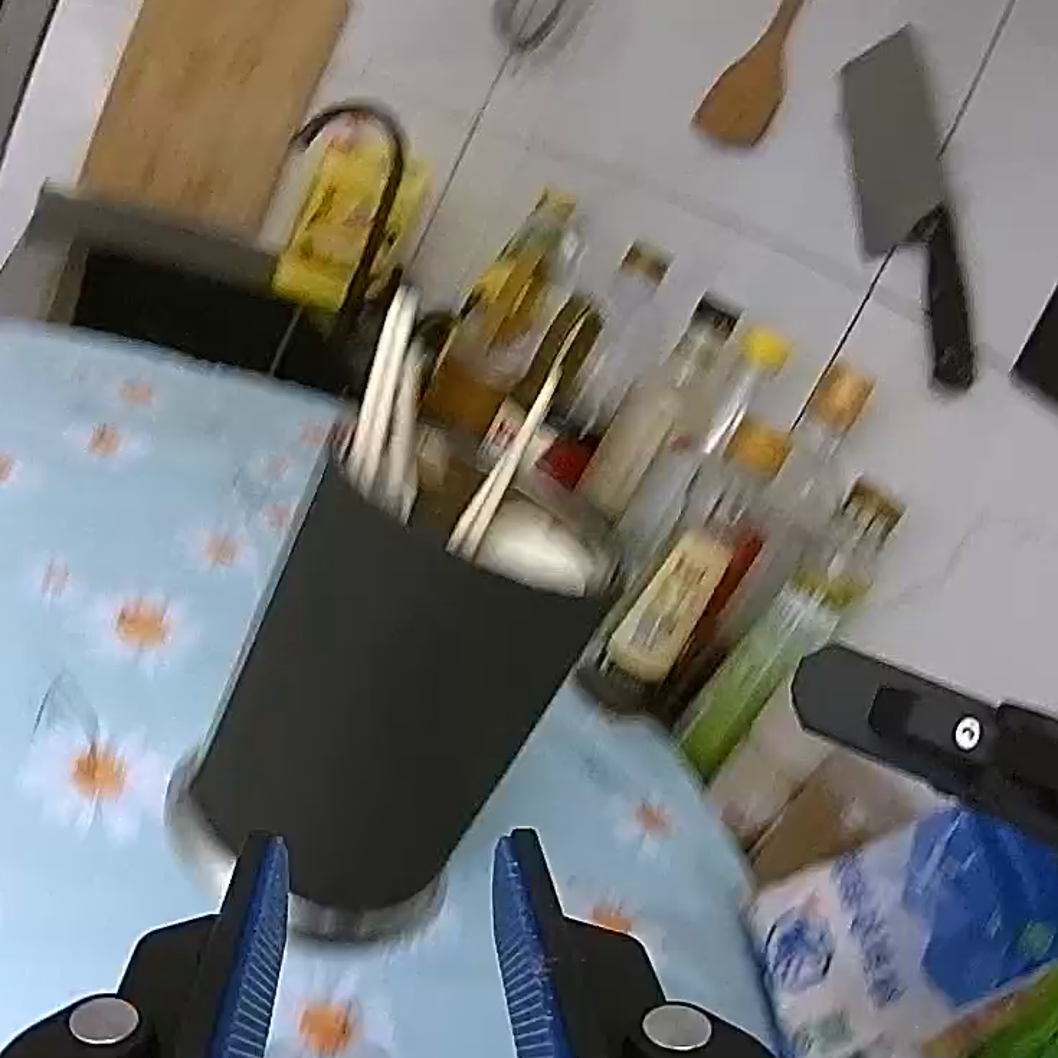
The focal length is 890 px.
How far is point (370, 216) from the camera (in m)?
1.096
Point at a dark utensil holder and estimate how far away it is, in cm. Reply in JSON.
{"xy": [395, 678], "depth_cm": 26.4}
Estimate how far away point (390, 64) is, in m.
1.036
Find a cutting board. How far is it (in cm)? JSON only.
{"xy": [228, 55], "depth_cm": 96.2}
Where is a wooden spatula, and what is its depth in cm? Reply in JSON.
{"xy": [739, 107], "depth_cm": 62.5}
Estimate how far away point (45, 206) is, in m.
1.018
